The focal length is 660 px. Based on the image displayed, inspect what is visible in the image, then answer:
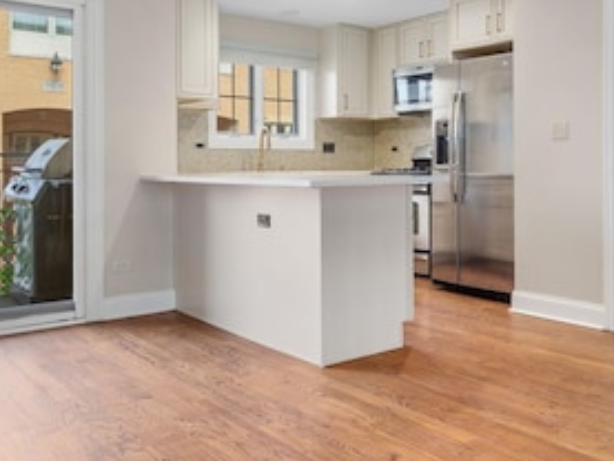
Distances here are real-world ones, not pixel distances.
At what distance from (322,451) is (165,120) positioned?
297 centimetres

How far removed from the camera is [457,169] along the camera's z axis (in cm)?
511

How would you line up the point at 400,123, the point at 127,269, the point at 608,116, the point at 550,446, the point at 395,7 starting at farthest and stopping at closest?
the point at 400,123 → the point at 395,7 → the point at 127,269 → the point at 608,116 → the point at 550,446

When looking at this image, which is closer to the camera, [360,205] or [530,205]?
[360,205]

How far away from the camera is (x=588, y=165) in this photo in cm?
402

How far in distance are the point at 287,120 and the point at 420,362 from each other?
3.70 meters

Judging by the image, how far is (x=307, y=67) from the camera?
21.4 ft

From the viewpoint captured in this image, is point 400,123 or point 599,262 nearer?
point 599,262

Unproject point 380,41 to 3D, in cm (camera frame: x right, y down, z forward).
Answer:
(75, -192, 650)

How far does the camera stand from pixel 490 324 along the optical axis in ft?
13.7

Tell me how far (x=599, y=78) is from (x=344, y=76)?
2.95 metres

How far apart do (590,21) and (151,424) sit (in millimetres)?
3367

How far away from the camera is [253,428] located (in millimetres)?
2583

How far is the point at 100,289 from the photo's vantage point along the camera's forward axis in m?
4.46

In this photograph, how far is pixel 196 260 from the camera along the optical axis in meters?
4.44

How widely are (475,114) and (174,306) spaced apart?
2.65m

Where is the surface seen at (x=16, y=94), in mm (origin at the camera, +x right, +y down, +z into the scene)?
(-1827, -873, 4200)

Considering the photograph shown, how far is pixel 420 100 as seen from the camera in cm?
599

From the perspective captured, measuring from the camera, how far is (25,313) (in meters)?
4.30

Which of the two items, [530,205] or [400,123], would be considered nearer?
[530,205]

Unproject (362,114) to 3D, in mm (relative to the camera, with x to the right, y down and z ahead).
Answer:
(568, -1184, 6546)

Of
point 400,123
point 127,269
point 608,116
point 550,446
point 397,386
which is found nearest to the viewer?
point 550,446

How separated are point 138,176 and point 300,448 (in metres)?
2.71
